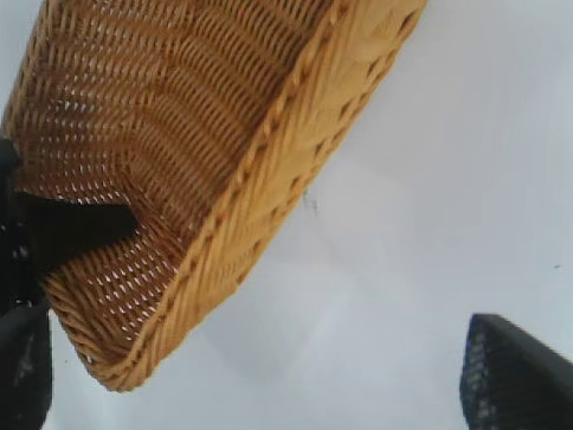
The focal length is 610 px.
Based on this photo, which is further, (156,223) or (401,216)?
(156,223)

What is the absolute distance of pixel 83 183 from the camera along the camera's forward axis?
14.85 inches

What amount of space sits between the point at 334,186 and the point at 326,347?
0.286ft

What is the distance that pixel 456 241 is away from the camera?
0.274 meters

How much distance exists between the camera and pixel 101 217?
35.3 centimetres

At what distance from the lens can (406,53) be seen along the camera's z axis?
0.908 feet

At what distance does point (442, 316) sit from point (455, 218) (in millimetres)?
46

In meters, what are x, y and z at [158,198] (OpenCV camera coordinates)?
(-0.082, -0.011, 0.386)

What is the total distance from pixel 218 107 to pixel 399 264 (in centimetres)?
13.9

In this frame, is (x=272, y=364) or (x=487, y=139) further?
(x=272, y=364)

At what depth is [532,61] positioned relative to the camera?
0.245m

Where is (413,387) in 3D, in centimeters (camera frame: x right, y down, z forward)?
(6.1, 8.3, 29.8)

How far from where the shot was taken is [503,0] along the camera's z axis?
0.247m

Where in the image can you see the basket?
(327, 123)

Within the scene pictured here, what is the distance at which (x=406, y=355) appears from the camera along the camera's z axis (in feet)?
0.978

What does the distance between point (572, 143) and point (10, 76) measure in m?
0.456

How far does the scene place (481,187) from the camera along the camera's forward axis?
0.865ft
